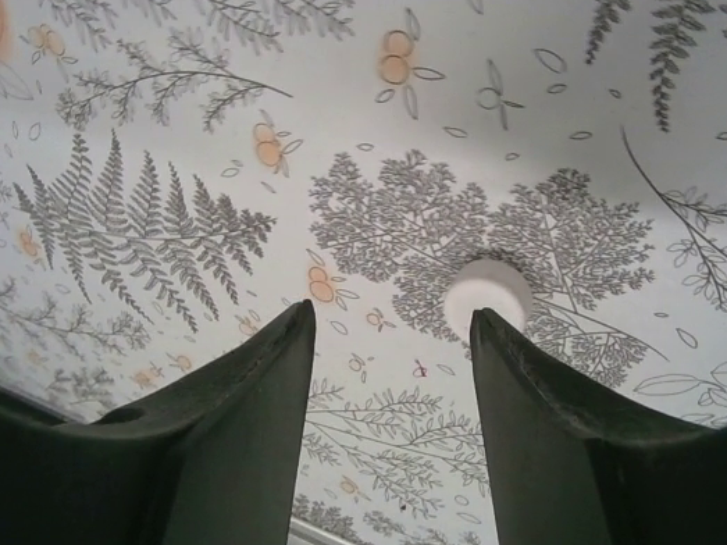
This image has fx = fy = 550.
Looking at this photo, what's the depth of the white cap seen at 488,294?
18.2 centimeters
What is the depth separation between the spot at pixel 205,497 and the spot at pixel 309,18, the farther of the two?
10.5 centimeters
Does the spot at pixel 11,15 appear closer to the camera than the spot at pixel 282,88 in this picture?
no
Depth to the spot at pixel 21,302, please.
33.9 centimeters
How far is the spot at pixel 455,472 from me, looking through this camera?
24.7 centimeters
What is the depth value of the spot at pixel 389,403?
24.4 centimeters
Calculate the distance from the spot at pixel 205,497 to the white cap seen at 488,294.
12.9 centimeters
